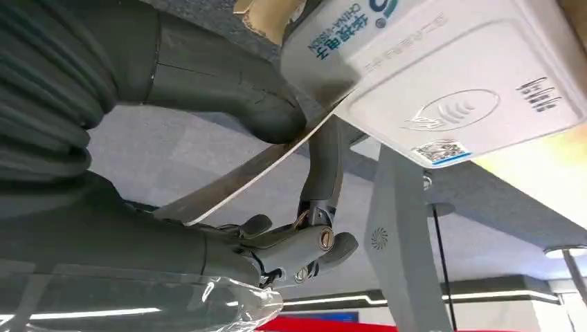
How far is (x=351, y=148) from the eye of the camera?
1.474 meters

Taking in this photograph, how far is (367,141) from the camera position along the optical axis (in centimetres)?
140.5

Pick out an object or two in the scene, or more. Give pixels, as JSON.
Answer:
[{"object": "sensor", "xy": [444, 84]}, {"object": "thin pale card", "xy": [256, 172]}]
